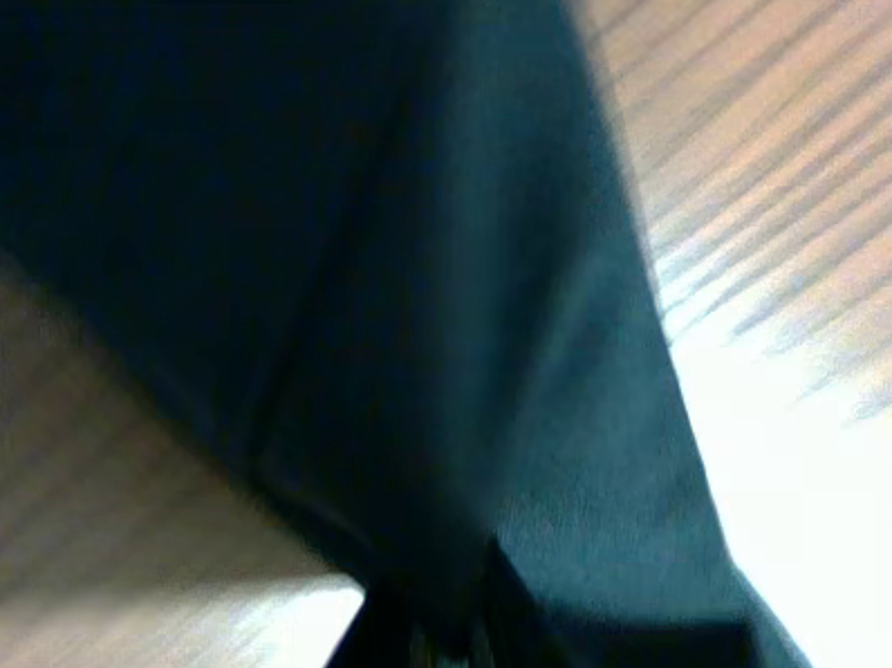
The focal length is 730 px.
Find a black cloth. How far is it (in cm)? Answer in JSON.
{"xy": [252, 115], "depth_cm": 7.4}
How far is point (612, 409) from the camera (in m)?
0.094
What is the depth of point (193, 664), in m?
0.097
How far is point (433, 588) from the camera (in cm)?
8.8
